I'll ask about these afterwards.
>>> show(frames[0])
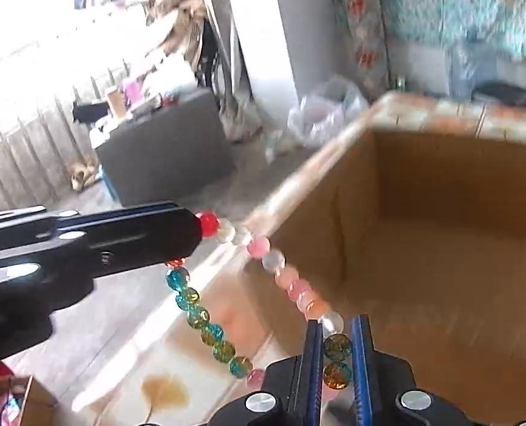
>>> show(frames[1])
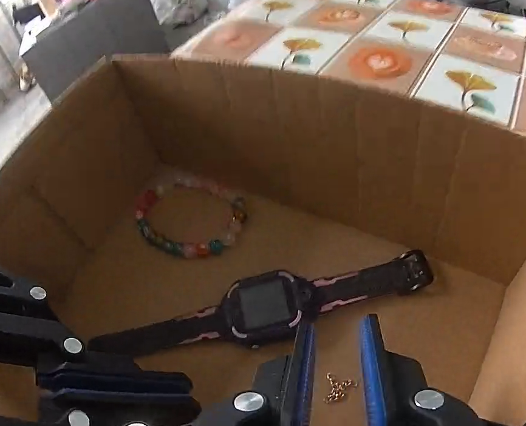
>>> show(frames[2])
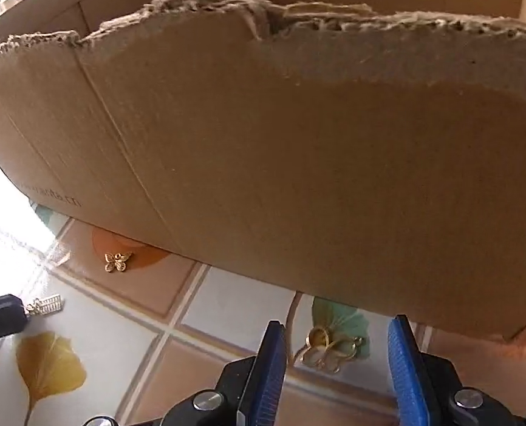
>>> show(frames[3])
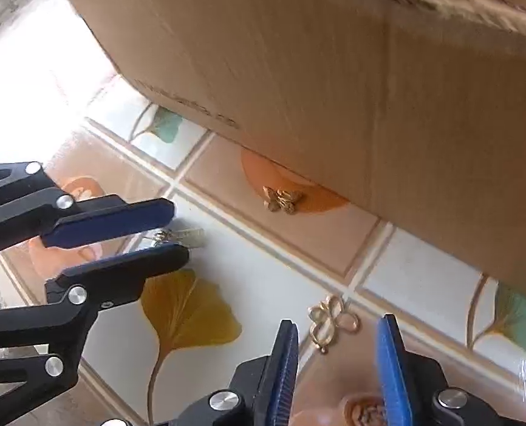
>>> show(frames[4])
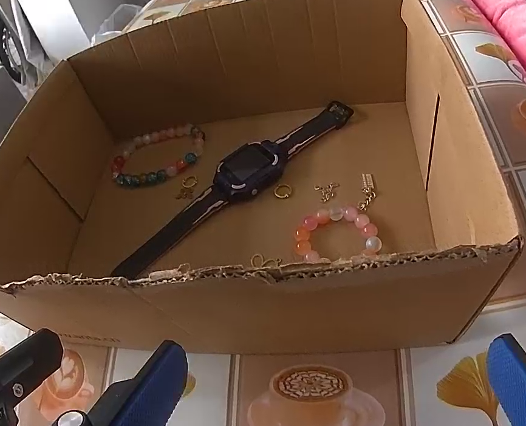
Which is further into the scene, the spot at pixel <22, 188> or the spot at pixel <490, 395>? As for the spot at pixel <22, 188> and the spot at pixel <490, 395>, the farther away is the spot at pixel <22, 188>.
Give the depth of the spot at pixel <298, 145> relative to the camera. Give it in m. From the look of it, the spot at pixel <298, 145> is 0.29 meters from the camera.
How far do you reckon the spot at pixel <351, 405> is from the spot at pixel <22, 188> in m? In the real scene, the spot at pixel <351, 405> and the spot at pixel <22, 188> are separated by 0.28 meters, point to point.
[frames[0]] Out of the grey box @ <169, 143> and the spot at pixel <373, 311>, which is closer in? Of the two, the grey box @ <169, 143> and the spot at pixel <373, 311>, the one nearest the camera is the spot at pixel <373, 311>.
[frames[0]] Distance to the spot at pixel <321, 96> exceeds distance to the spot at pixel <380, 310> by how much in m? The spot at pixel <321, 96> is farther from the camera than the spot at pixel <380, 310> by 1.47 meters.
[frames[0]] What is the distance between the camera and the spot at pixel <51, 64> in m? Relative to the camera, the spot at pixel <51, 64> sits at a depth of 2.02 meters.
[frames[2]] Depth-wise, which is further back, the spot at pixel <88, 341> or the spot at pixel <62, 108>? Measured from the camera, the farther of the spot at pixel <88, 341> and the spot at pixel <62, 108> is the spot at pixel <88, 341>.
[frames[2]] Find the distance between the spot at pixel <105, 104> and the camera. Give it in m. The spot at pixel <105, 104> is at a depth of 0.10 meters.
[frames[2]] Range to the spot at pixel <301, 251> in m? From the look of it, the spot at pixel <301, 251> is 0.12 meters from the camera.
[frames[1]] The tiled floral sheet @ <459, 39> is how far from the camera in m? In camera coordinates, the tiled floral sheet @ <459, 39> has a depth of 0.37 meters.
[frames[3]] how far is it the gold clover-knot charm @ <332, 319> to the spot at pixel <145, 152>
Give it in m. From the gold clover-knot charm @ <332, 319> to the spot at pixel <145, 152> it is 0.15 meters.
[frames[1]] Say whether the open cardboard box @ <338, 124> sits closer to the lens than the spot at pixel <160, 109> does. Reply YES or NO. YES.
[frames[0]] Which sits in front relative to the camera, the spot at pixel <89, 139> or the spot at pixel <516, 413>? Of the spot at pixel <516, 413> and the spot at pixel <89, 139>, the one nearer the lens is the spot at pixel <516, 413>.
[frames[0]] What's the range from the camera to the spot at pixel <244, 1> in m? The camera is separated from the spot at pixel <244, 1> by 1.64 meters.
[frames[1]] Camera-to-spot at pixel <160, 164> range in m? The distance from the camera to the spot at pixel <160, 164> is 0.32 meters.
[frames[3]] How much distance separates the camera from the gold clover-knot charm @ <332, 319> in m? The distance between the lens and the gold clover-knot charm @ <332, 319> is 0.16 meters.
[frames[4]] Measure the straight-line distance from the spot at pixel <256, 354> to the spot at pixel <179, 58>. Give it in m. The Euclidean distance from the spot at pixel <256, 354> to the spot at pixel <179, 58> measures 0.24 meters.
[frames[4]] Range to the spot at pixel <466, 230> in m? The image puts the spot at pixel <466, 230> at a depth of 0.15 meters.
